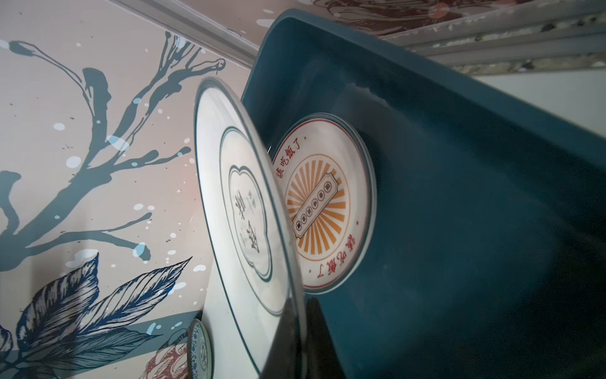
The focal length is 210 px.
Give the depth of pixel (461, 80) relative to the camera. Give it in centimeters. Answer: 9.7cm
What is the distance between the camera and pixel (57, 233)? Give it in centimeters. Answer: 35.4cm
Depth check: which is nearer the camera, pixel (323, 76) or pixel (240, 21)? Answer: pixel (323, 76)
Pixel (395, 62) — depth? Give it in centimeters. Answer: 12.3cm
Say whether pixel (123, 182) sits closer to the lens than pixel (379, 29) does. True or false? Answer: false
